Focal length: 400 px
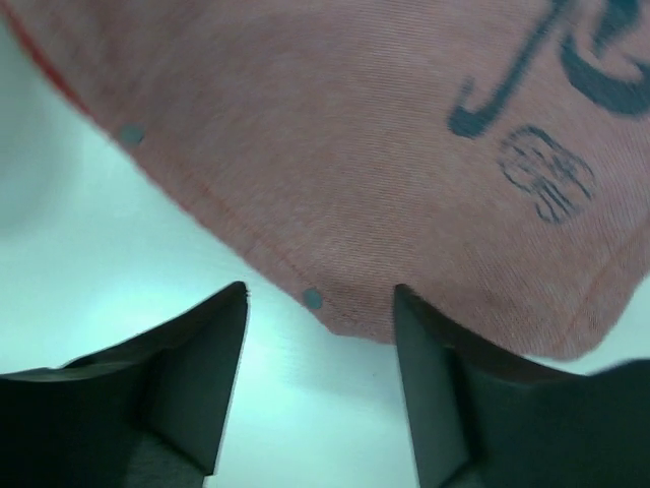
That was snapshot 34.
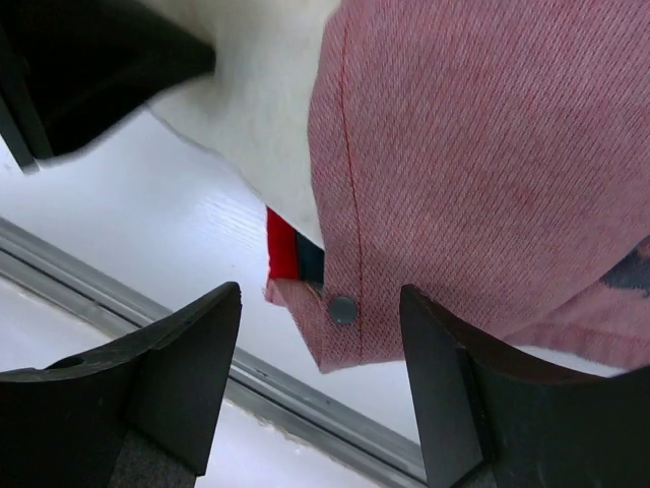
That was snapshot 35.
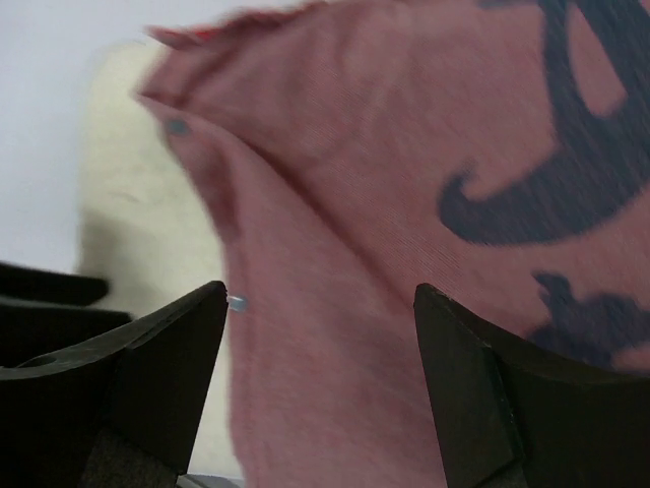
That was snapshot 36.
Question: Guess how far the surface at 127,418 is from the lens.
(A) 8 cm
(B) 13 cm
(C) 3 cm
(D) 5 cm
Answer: (A)

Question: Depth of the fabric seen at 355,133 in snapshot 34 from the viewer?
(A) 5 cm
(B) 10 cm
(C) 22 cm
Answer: (C)

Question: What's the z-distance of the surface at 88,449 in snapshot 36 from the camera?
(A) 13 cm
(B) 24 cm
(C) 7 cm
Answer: (C)

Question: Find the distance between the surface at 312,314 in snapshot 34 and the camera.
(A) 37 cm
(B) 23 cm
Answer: (B)

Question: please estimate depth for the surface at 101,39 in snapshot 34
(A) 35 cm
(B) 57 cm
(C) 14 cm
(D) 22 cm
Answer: (D)

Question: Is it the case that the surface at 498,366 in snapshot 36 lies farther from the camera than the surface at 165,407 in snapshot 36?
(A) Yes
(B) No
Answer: (B)

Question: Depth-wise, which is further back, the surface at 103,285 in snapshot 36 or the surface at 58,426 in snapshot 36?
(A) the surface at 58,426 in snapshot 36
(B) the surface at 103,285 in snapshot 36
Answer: (B)

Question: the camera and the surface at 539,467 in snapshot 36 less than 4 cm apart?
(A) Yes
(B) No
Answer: (B)

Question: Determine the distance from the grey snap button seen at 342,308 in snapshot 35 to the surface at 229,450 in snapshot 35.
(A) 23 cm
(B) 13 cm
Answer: (A)

